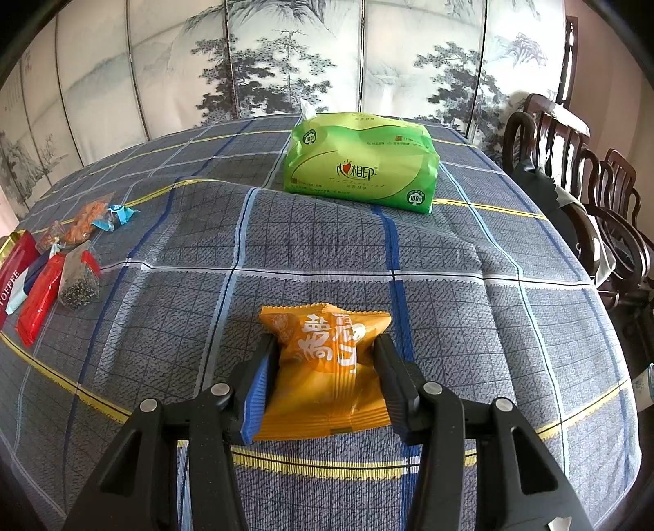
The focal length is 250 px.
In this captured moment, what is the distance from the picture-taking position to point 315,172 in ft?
0.645

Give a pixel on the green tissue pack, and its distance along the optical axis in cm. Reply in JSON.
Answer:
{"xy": [362, 161], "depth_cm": 18.5}

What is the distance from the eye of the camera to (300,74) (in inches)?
28.15

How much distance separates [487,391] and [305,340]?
0.100 meters

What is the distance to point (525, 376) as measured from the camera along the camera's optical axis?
0.345 feet

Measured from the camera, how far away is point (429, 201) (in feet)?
0.634

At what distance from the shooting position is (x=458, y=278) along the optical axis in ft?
0.483

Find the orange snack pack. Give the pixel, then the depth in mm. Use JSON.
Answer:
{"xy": [327, 368], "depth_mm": 90}

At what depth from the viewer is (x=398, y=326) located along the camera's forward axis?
0.131 m

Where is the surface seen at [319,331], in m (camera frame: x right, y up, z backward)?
(-0.003, -0.022, -0.098)

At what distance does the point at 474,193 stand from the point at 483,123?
97.7cm

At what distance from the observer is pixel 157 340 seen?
124 mm

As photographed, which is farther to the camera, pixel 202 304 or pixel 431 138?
pixel 431 138

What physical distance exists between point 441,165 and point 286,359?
313 millimetres

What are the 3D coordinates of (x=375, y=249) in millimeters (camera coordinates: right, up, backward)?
(32, 18, -158)

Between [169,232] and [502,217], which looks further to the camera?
[502,217]

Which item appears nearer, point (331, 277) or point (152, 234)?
point (331, 277)

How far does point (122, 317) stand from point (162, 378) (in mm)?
64

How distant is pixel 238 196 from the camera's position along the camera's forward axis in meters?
0.197
